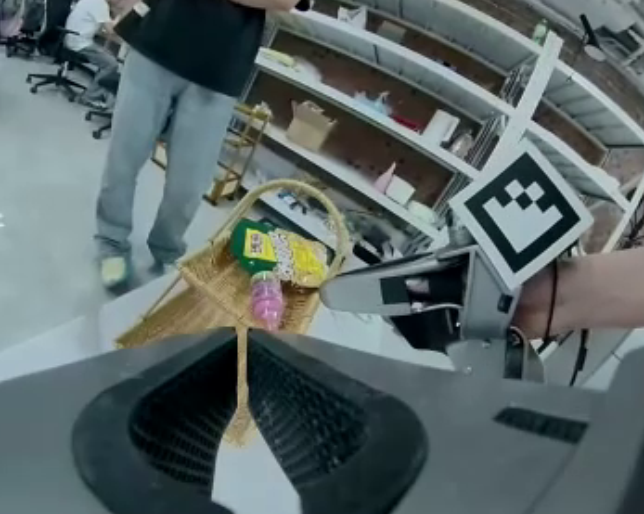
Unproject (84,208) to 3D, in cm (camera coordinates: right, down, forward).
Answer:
(-109.1, -17.9, 99.2)

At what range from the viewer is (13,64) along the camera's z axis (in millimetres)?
1403

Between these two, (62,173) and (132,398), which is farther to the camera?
(62,173)

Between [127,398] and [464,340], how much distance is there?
0.653ft

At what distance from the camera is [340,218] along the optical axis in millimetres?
320

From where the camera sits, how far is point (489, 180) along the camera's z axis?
0.164 m

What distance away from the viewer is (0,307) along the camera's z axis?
1.669 feet

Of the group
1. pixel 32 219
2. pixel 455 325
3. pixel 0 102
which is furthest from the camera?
pixel 0 102

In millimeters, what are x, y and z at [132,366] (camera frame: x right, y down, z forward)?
(-54, 36, 72)

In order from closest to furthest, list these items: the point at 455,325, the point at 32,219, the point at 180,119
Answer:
the point at 455,325 → the point at 180,119 → the point at 32,219

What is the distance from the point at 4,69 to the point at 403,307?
3.785m

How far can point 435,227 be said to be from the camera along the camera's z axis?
175.9 centimetres

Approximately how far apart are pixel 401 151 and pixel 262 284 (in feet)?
7.085

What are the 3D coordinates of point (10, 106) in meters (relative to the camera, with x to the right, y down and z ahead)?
(-2.219, -0.996, 1.020)

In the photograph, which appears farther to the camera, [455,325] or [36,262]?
[36,262]

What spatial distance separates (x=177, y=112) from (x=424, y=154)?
1.999 metres

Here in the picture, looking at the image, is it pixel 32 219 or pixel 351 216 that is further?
pixel 351 216

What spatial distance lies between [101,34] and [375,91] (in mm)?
2634

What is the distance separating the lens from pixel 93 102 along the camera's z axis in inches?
68.67

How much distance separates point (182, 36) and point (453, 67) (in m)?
1.603

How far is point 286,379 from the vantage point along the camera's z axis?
0.088m

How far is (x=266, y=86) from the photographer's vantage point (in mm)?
2162

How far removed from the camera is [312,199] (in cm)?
223.0
